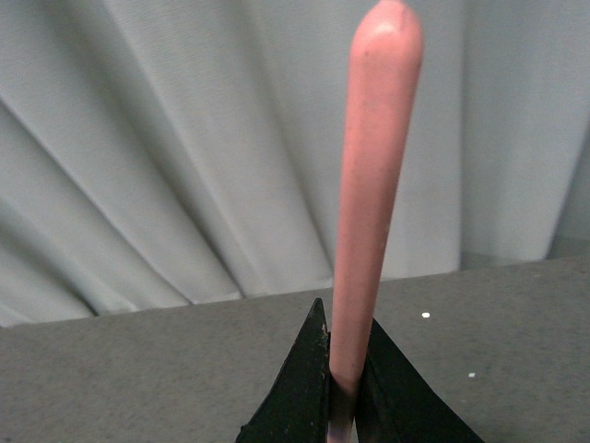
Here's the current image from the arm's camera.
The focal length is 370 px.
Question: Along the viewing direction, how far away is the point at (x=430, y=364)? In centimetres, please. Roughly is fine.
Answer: 41 cm.

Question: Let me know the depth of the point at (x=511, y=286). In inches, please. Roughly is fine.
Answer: 18 in.

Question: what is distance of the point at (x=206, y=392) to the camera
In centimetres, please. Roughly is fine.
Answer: 47 cm.

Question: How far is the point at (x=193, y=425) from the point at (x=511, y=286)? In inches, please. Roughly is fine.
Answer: 17 in.

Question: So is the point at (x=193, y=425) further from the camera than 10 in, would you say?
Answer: Yep.

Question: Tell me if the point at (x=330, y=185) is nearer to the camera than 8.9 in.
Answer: Nope.

